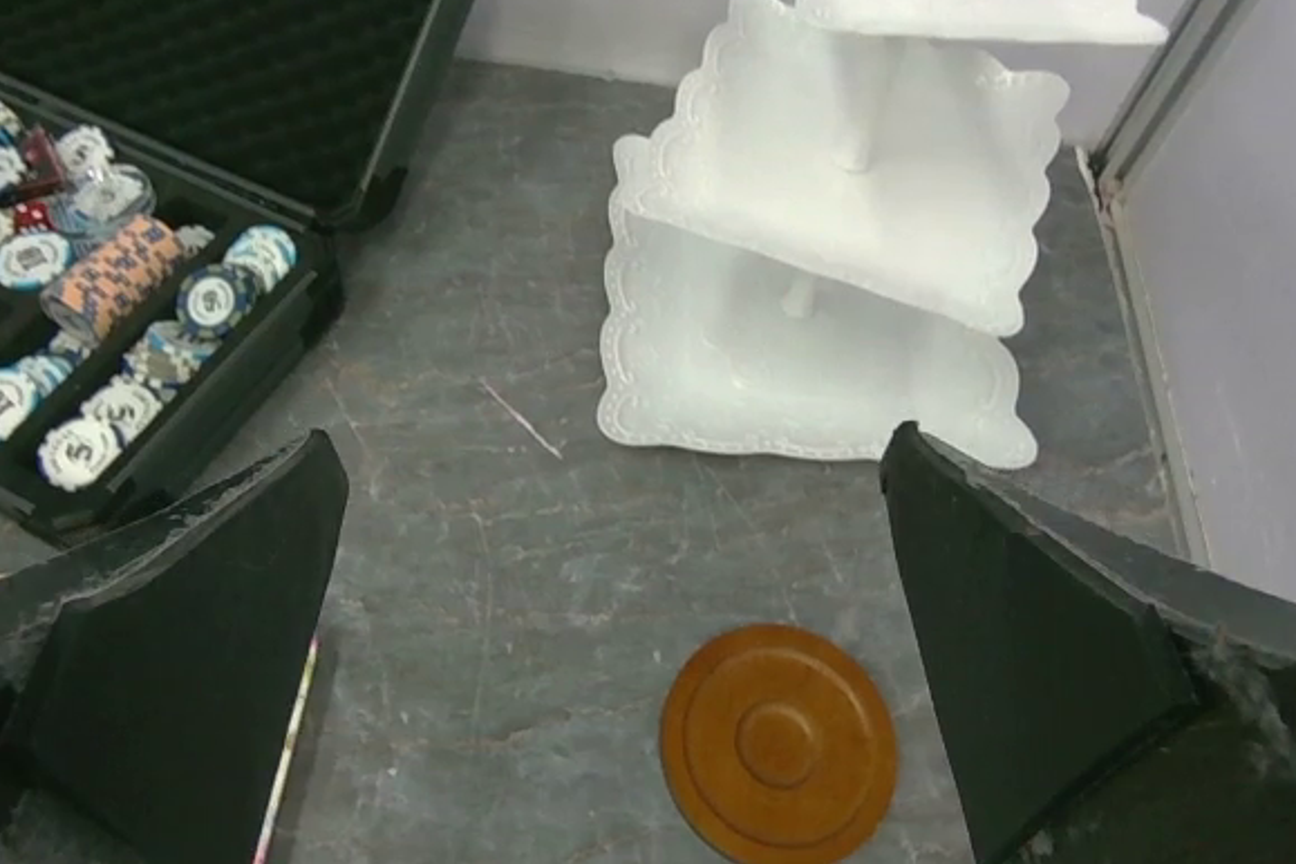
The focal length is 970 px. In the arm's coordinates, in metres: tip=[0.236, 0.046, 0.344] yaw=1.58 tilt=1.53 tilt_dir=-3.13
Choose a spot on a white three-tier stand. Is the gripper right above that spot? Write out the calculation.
White three-tier stand: pixel (827, 200)
Going straight down, the gripper lands at: (570, 846)
Gap right in the picture ≈ 0.118 m
Gap up in the picture ≈ 0.275 m
Picture right, in the arm's axes = (cos(yaw), sin(yaw)) = (cos(1.58), sin(1.58)) = (-0.009, 1.000)
Picture up, in the arm's axes = (-sin(yaw), cos(yaw)) = (-1.000, -0.009)
Move = gap right × picture right + gap up × picture up = 0.118 × (-0.009, 1.000) + 0.275 × (-1.000, -0.009) = (-0.276, 0.116) m
Goal = tip + move = (0.236, 0.046) + (-0.276, 0.116) = (-0.040, 0.162) m
Length of the move = √((-0.276)² + 0.116²) = 0.299 m
Lined up (within 0.02 m)? 0.299 ≥ 0.02, so no
